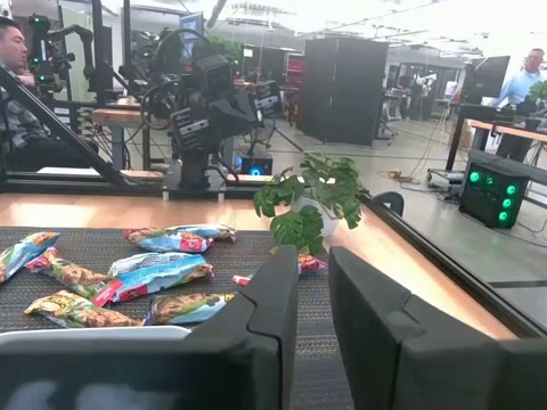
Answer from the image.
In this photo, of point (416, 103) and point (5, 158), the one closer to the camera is point (5, 158).
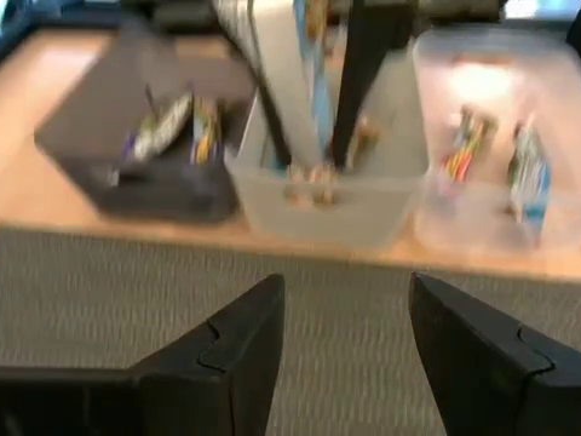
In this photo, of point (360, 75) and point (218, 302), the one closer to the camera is point (360, 75).
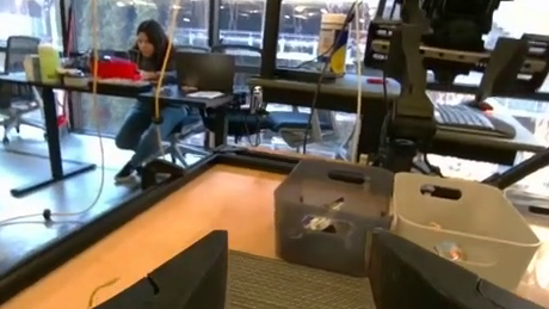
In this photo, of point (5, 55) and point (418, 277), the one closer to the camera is point (418, 277).
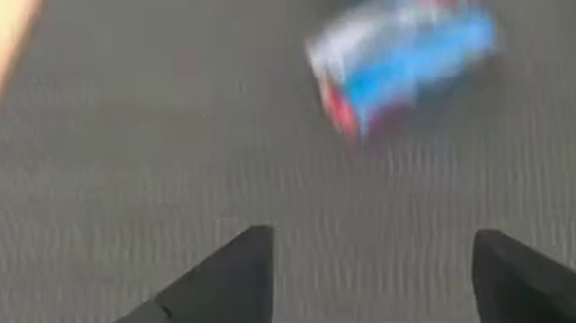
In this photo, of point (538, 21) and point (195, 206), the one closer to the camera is point (195, 206).
